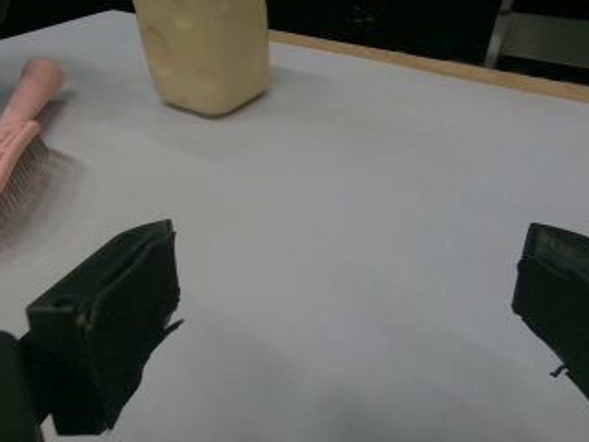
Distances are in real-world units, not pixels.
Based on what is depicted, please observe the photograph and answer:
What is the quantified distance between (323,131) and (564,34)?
150.8 centimetres

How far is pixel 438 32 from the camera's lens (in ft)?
5.146

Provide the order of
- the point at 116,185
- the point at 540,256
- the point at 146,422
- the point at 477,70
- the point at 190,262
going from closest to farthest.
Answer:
the point at 540,256, the point at 146,422, the point at 190,262, the point at 116,185, the point at 477,70

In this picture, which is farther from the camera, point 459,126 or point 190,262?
point 459,126

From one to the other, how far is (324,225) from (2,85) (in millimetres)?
383

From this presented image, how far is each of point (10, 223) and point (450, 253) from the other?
25.4cm

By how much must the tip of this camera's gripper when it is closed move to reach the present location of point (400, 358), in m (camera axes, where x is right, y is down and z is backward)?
(0.033, 0.051, -0.054)

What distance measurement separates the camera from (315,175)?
26.8 cm

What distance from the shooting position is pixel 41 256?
0.219 meters

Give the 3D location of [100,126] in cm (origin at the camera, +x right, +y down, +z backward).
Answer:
(-15.9, -7.8, -33.2)

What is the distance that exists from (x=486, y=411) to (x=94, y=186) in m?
0.255

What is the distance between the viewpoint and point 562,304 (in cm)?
7.5

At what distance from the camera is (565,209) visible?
0.233 meters

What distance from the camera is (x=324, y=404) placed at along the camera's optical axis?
153mm

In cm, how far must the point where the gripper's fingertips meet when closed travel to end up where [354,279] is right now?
9.2

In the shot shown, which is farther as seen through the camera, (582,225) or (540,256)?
(582,225)

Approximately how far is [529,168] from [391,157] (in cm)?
9.3

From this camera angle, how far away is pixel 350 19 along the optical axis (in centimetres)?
165.5

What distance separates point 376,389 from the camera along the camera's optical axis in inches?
6.14

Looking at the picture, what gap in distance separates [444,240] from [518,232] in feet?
0.141

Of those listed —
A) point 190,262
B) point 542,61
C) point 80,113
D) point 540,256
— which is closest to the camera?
point 540,256

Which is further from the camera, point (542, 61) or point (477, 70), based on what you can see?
point (542, 61)

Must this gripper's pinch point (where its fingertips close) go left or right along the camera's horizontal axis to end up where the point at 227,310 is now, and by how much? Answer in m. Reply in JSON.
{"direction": "left", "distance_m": 0.043}

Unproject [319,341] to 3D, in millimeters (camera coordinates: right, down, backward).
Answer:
(11, 52, -173)

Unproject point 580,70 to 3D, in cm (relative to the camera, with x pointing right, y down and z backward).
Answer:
(104.2, -54.6, -141.7)

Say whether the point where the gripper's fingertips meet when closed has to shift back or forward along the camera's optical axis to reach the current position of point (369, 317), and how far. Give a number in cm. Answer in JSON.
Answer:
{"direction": "forward", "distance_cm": 6.9}

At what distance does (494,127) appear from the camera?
1.015 ft
